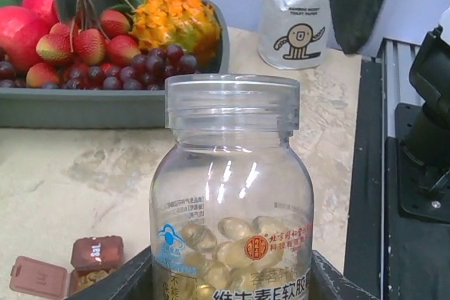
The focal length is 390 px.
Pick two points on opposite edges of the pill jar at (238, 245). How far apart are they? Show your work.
Real span: about 4.6 cm
Opposite edges: (152, 245), (311, 245)
Span in the image = 311 - 152 = 159 px
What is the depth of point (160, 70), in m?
0.43
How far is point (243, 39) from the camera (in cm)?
62.8
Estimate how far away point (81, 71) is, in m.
0.45
